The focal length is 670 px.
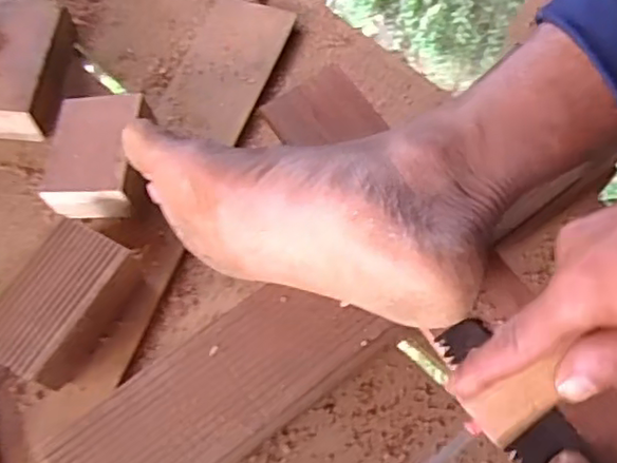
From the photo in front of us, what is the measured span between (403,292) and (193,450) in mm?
149

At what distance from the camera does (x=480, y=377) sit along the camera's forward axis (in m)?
0.328

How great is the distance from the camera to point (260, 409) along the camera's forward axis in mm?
389

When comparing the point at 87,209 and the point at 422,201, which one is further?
the point at 87,209

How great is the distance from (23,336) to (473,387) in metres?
0.289

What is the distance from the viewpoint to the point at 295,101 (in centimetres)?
45.7

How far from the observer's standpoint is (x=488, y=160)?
371 millimetres

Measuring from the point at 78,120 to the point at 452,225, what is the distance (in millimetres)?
314

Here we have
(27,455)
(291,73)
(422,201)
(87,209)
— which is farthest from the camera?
(291,73)

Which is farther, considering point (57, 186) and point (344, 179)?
point (57, 186)

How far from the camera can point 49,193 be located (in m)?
0.496

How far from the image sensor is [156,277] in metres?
0.503

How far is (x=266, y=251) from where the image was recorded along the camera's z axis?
389mm

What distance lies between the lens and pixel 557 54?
381mm

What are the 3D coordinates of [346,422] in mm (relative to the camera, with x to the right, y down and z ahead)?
(26, 132, 468)

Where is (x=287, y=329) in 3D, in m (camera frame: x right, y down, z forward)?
(-0.012, 0.059, 0.406)

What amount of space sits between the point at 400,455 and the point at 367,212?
19.1 cm

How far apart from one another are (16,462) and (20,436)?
0.66 inches

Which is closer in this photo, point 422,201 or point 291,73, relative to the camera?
point 422,201

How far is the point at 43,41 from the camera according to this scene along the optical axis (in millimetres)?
548

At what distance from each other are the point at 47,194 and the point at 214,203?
18.6cm

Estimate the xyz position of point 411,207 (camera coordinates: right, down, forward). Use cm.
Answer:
(5.5, -1.3, 36.0)

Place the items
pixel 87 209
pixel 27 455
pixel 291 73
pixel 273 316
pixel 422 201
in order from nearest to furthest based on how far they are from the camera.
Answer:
pixel 422 201, pixel 273 316, pixel 27 455, pixel 87 209, pixel 291 73
